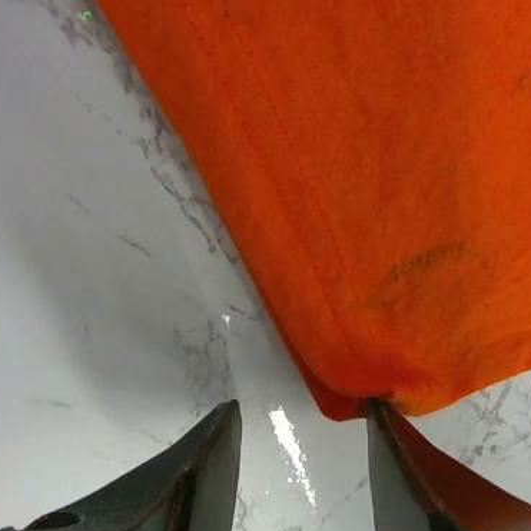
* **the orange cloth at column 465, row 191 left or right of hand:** right
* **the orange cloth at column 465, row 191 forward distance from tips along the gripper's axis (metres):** 0.029
